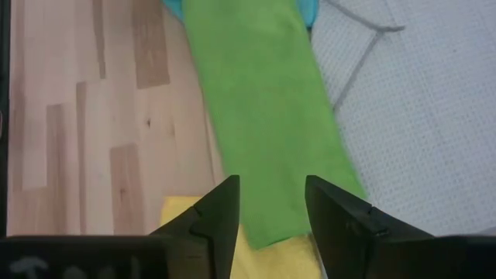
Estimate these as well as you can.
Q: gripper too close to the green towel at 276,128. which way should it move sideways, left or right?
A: left
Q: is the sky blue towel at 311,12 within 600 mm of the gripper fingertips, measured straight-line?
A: yes
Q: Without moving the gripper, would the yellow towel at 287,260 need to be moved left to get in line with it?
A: yes
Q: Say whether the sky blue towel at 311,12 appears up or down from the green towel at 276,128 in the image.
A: up
